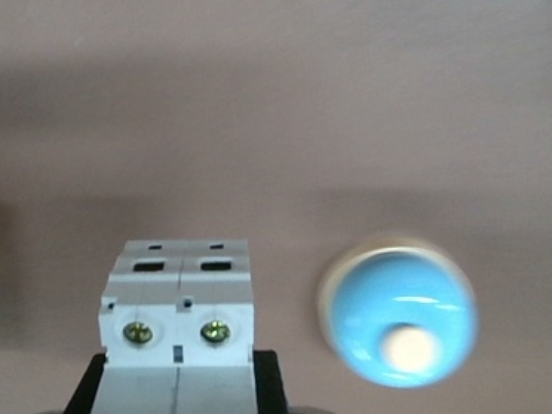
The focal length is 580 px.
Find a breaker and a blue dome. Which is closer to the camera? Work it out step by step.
Breaker: pixel (178, 325), depth ≈ 13.9 cm
Blue dome: pixel (396, 313), depth ≈ 22.8 cm
Comparison: 13.9 < 22.8
Closer to the camera: breaker
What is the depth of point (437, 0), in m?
0.232
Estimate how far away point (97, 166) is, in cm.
26.4
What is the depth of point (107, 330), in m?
0.139
